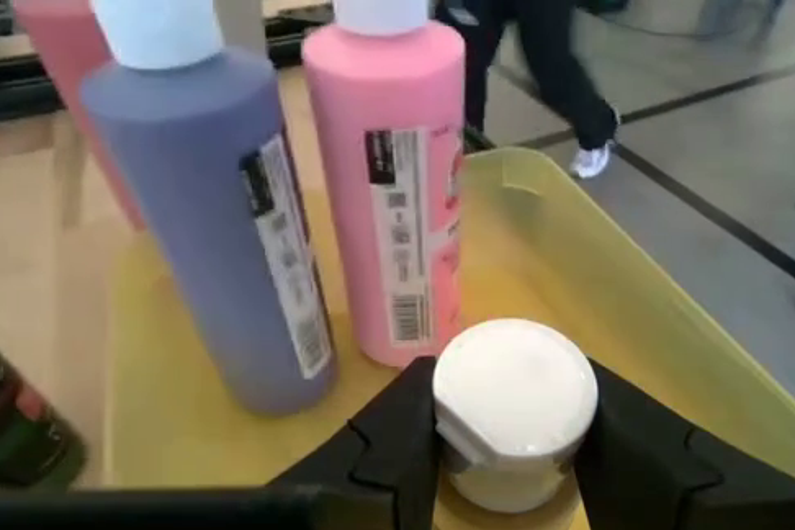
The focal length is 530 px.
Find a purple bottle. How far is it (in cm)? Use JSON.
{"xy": [184, 98], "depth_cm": 13.0}
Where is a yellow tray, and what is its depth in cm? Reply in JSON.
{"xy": [556, 270], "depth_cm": 26.4}
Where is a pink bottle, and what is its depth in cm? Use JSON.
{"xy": [383, 58], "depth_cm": 14.8}
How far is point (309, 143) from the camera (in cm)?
38.3
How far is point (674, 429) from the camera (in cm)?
7.4
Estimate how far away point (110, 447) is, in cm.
14.1
